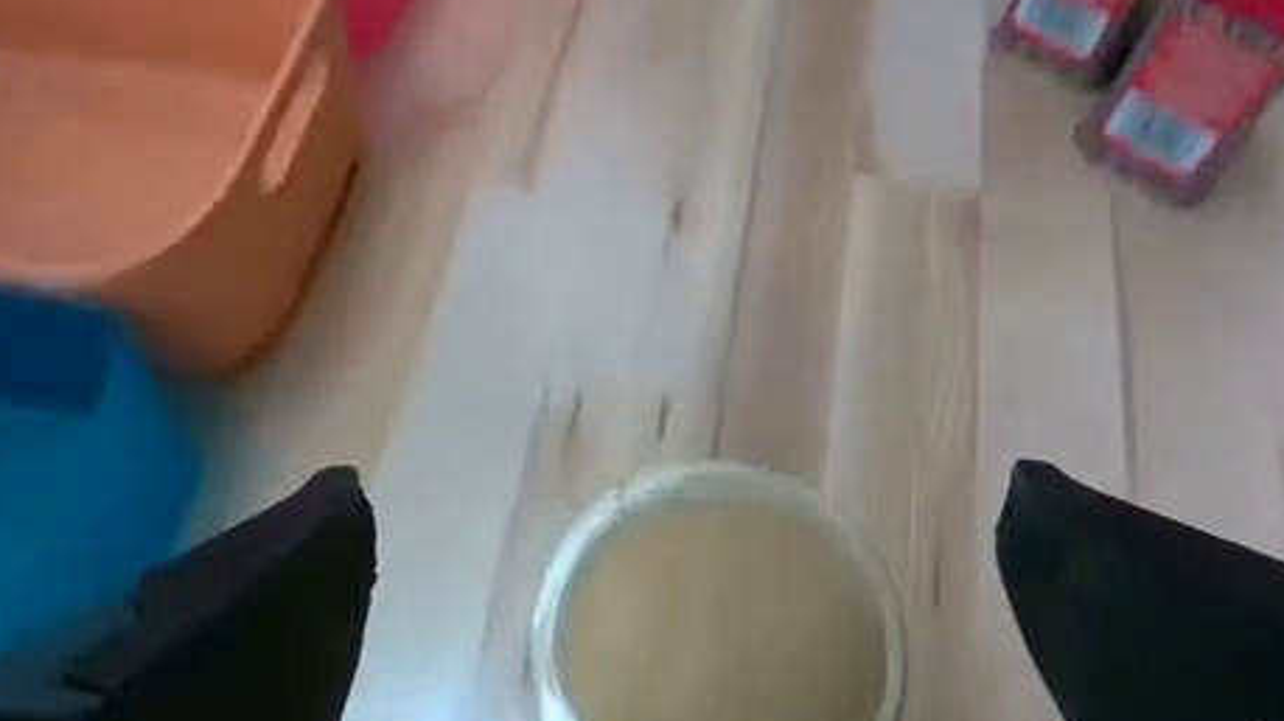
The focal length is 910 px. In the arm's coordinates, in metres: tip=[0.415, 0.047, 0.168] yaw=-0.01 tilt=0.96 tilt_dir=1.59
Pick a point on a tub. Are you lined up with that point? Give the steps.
Tub: at (721, 643)
Spot straight below the gripper: (677, 619)
Gap right in the picture ≈ 0.007 m
Gap up in the picture ≈ -0.003 m
Picture right, in the arm's axes = (cos(yaw), sin(yaw)) = (cos(-0.01), sin(-0.01)) = (1.000, -0.010)
Picture up, in the arm's axes = (-sin(yaw), cos(yaw)) = (0.010, 1.000)
Move = gap right × picture right + gap up × picture up = 0.007 × (1.000, -0.010) + (-0.003) × (0.010, 1.000) = (0.007, -0.003) m
Target = tip + move = (0.415, 0.047) + (0.007, -0.003) = (0.422, 0.044) m
Length of the move = √(0.007² + (-0.003)²) = 0.008 m
Lined up (within 0.02 m)? 0.008 < 0.02, so yes
